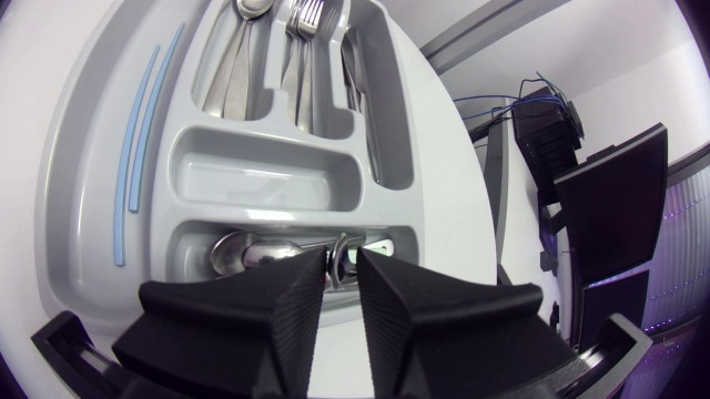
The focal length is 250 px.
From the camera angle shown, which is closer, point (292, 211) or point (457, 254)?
point (292, 211)

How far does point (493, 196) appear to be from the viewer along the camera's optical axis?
1.814 feet

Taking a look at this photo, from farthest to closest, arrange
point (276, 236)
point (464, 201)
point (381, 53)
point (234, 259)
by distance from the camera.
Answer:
point (464, 201)
point (381, 53)
point (276, 236)
point (234, 259)

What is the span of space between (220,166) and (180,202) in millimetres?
50

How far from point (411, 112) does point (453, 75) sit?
0.776 m

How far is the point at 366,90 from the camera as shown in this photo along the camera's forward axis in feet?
0.860

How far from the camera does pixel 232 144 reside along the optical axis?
0.467 ft

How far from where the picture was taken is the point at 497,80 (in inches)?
33.14

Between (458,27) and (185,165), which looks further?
(458,27)

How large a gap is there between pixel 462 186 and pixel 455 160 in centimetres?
4.3

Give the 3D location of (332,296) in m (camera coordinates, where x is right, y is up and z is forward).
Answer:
(-0.009, -0.079, 0.170)

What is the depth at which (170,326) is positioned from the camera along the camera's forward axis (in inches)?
1.44

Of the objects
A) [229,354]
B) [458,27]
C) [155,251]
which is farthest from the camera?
[458,27]

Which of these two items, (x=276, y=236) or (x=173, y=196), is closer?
(x=173, y=196)

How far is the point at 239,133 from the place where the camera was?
0.444 feet

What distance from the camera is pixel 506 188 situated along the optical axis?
0.520 m

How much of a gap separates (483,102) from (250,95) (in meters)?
0.995

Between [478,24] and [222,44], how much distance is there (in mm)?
433

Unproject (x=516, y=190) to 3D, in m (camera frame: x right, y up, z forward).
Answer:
(0.456, -0.009, 0.560)

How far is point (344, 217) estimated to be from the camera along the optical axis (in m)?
0.167

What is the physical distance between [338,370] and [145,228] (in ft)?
0.589

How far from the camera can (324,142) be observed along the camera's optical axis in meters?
0.168

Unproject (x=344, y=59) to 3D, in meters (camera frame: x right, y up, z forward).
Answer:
(0.000, 0.146, 0.264)
